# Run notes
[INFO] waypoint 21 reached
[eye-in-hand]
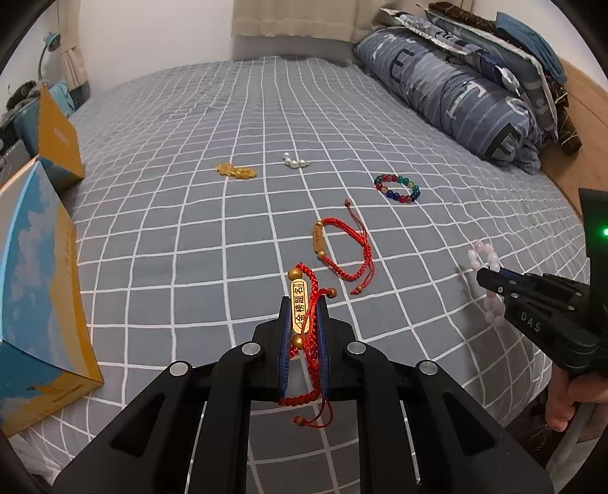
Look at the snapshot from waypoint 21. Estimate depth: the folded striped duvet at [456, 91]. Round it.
17 inches.

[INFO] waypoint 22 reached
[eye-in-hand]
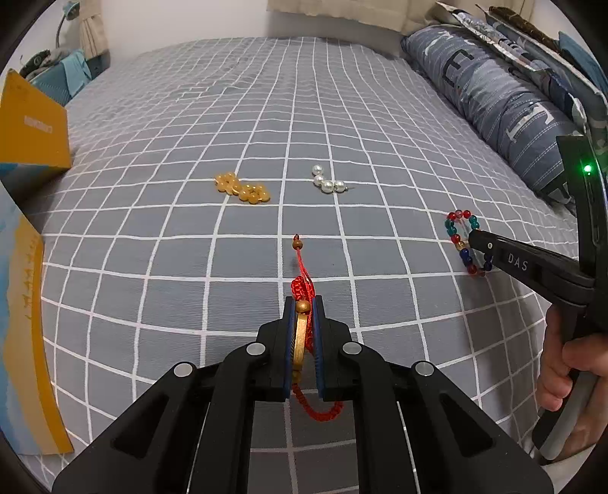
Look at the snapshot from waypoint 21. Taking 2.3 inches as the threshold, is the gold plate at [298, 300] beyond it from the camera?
Yes.

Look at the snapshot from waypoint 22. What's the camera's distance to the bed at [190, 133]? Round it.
11 inches.

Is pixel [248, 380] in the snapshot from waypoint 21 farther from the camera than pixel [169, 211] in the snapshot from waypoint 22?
No.

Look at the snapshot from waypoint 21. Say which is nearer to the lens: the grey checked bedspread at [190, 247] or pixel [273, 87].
The grey checked bedspread at [190, 247].

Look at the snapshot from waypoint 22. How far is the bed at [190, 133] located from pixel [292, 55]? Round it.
23 inches.

